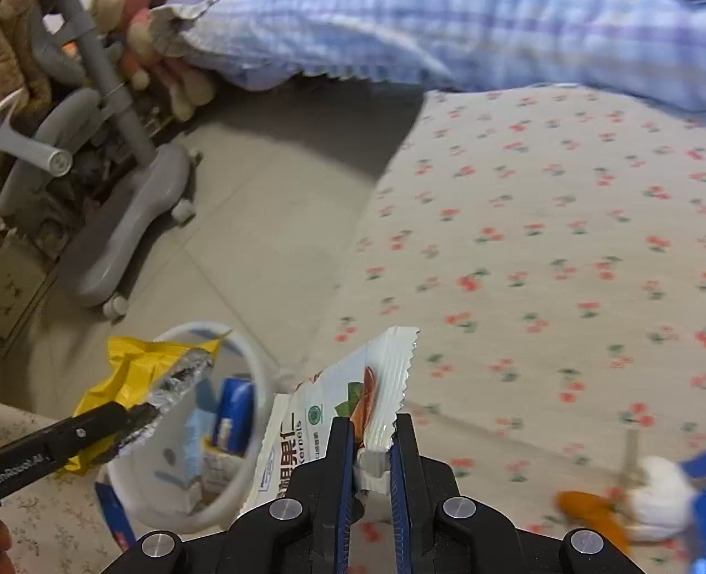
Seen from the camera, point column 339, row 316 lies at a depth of 29.0 centimetres.
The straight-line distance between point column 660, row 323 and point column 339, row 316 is 20.8 centimetres.
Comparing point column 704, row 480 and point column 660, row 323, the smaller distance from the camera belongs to point column 704, row 480.
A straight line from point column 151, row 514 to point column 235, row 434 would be 11.5 centimetres long.
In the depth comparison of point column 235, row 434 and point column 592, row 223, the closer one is point column 592, row 223.
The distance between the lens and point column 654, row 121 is 25.6 centimetres.
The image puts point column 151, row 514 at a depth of 27.7 centimetres.
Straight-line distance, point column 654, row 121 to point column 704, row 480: 27.8 centimetres.
